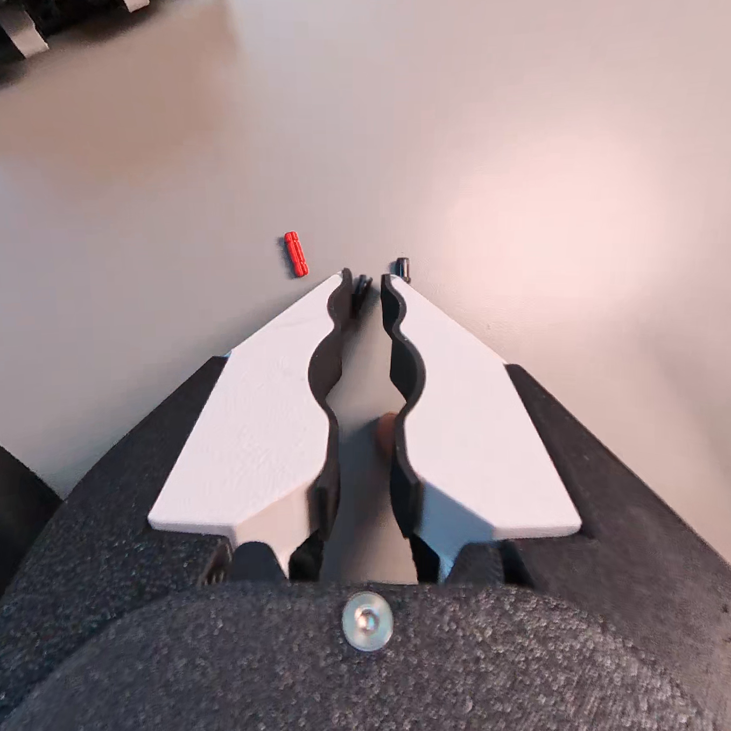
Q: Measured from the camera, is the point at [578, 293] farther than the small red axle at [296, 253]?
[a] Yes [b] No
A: [a] Yes
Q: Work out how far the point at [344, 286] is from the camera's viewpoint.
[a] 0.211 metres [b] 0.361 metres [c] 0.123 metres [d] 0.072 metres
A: [c] 0.123 metres
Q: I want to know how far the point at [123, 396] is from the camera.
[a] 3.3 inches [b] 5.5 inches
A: [b] 5.5 inches
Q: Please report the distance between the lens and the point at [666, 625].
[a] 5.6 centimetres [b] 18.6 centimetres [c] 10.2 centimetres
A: [a] 5.6 centimetres
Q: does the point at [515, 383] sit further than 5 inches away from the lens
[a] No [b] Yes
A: [a] No
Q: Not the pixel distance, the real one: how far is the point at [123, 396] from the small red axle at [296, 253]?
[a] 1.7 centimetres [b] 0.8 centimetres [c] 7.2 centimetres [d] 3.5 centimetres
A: [c] 7.2 centimetres
